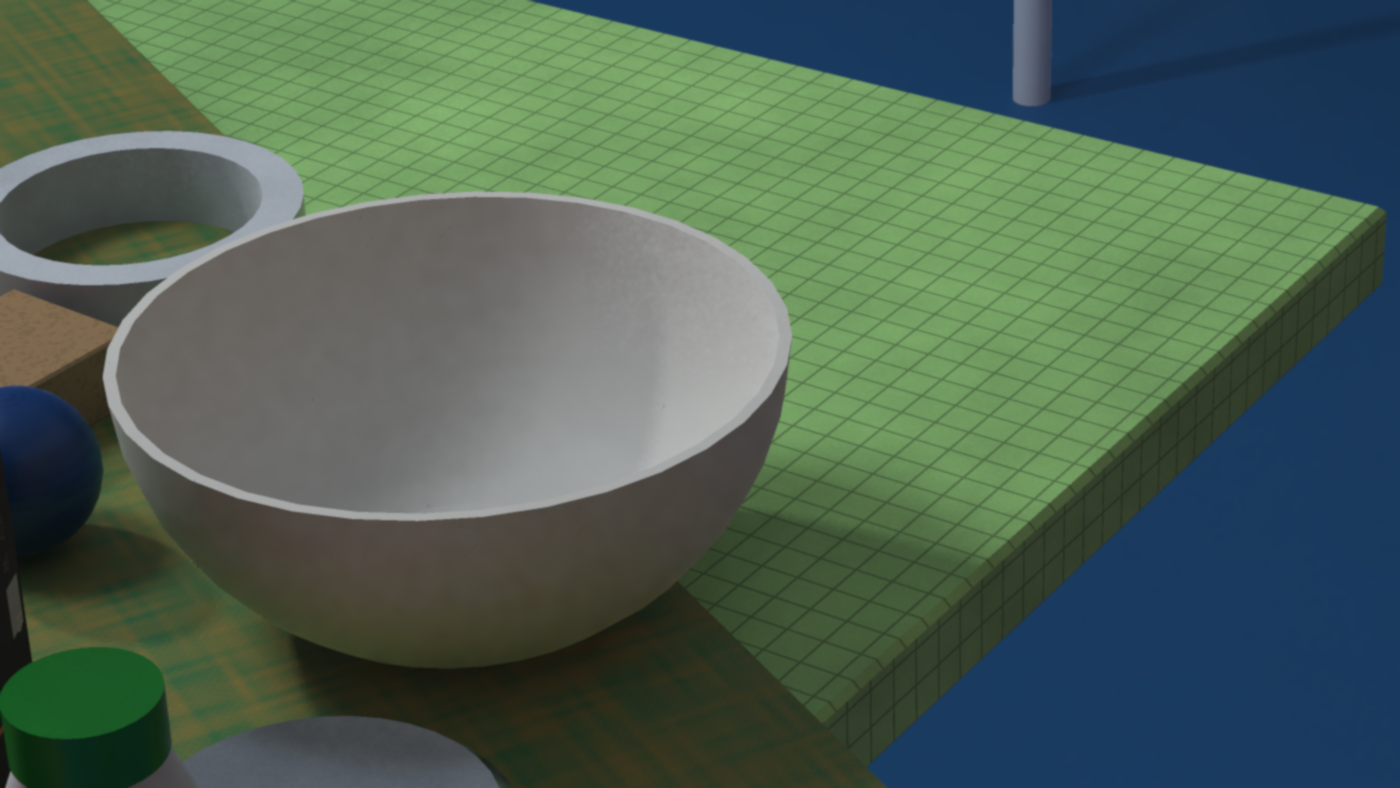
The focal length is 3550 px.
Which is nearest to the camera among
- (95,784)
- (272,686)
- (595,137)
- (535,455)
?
(95,784)

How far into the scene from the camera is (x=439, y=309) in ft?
3.014

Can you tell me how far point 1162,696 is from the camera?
6.405 ft

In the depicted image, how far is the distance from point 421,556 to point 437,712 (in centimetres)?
6.3

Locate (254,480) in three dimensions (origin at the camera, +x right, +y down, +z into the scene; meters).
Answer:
(-0.111, 0.022, 0.887)

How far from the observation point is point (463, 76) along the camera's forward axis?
115.0 cm

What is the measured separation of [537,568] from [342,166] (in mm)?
335

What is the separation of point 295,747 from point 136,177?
338mm

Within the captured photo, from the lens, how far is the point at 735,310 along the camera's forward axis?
2.882ft

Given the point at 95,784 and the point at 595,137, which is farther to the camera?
the point at 595,137

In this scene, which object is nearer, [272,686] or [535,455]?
[272,686]

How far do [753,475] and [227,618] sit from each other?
0.138 metres

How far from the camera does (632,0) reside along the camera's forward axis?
2833 mm

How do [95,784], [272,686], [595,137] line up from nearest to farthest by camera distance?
[95,784], [272,686], [595,137]

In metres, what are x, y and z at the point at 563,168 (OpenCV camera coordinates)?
(-0.042, -0.069, 1.087)

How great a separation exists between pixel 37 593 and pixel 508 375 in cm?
13.3

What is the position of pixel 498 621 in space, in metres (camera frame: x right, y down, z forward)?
(-0.045, 0.051, 0.797)

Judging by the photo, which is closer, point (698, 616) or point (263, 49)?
point (698, 616)

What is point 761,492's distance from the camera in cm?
91.4

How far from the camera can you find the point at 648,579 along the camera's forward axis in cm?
81.1

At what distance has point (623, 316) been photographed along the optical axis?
90.8 cm

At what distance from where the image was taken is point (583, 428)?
2.983 feet

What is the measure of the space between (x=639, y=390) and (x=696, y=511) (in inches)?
4.14
